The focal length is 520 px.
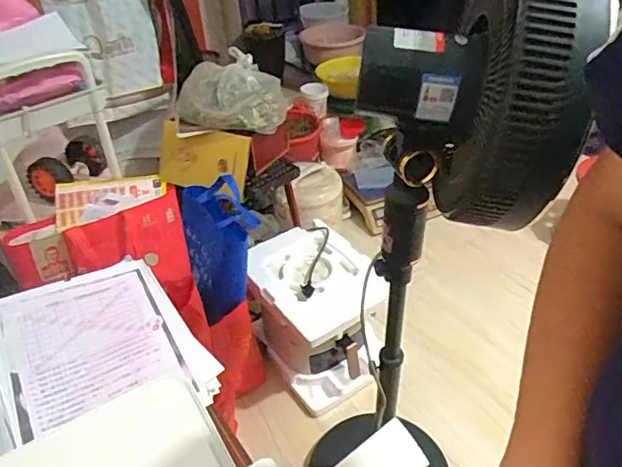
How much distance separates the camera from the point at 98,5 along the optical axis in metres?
1.36

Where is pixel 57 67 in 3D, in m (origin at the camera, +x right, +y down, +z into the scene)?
(-0.426, -0.279, 0.877)

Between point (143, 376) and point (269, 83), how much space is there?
1001mm

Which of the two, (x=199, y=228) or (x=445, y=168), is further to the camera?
(x=199, y=228)

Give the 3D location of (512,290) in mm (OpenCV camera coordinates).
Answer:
(657, 186, 1698)

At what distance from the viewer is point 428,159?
693 mm

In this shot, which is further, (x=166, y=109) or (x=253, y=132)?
(x=166, y=109)

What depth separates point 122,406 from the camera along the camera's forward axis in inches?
19.21

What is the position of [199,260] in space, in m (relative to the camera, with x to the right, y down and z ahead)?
(-0.287, 0.068, 1.337)

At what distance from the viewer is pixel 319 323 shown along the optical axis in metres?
1.28

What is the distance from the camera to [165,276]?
3.487ft

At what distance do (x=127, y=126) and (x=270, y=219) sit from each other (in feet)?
1.91

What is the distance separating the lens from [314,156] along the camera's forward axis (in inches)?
87.25

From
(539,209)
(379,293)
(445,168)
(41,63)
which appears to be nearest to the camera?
(539,209)

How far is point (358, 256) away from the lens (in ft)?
4.85

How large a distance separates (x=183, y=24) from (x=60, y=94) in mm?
698

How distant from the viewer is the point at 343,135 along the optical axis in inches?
92.61

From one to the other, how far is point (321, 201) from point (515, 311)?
0.75 meters

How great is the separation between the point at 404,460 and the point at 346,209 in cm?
156.7

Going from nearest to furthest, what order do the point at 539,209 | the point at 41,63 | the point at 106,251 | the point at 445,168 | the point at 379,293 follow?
the point at 539,209, the point at 445,168, the point at 41,63, the point at 106,251, the point at 379,293

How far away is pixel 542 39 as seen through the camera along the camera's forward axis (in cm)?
50.2

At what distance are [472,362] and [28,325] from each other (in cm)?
134.5

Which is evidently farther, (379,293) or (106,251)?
(379,293)
